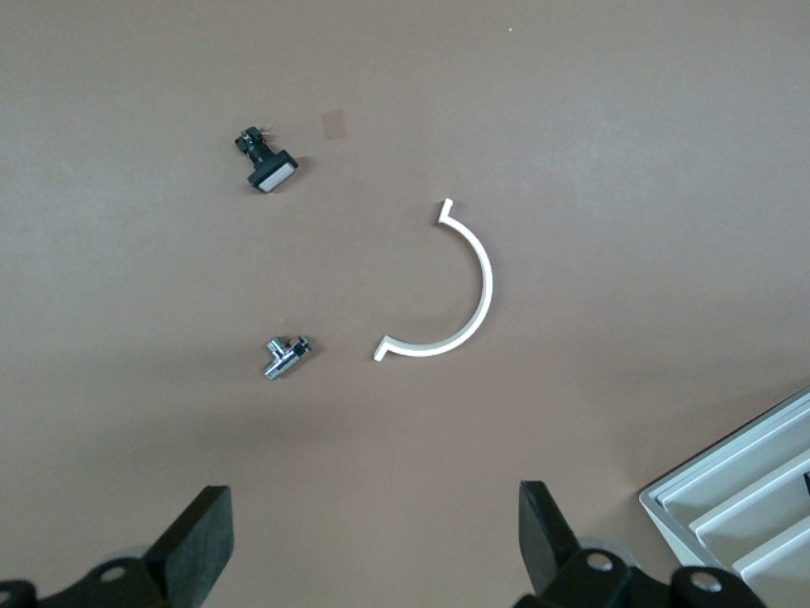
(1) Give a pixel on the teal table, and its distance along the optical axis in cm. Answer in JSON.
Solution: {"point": null, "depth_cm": null}
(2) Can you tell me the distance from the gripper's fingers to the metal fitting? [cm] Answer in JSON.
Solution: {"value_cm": 40.9}
